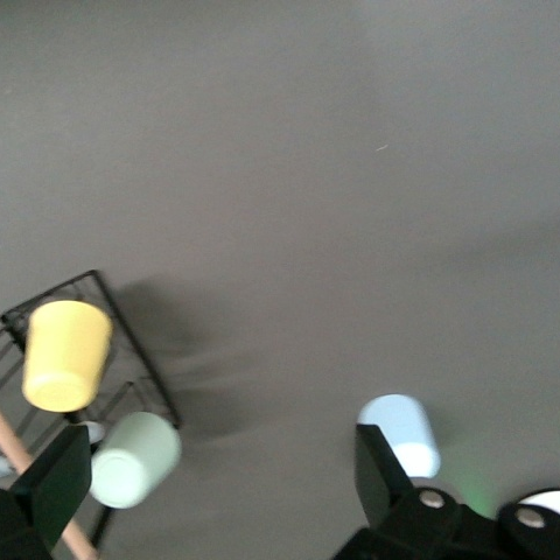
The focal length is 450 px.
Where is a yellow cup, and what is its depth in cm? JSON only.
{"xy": [68, 331], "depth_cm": 41.0}
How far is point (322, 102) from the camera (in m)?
0.451
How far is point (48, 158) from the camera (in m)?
0.477
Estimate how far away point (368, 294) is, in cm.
51.8
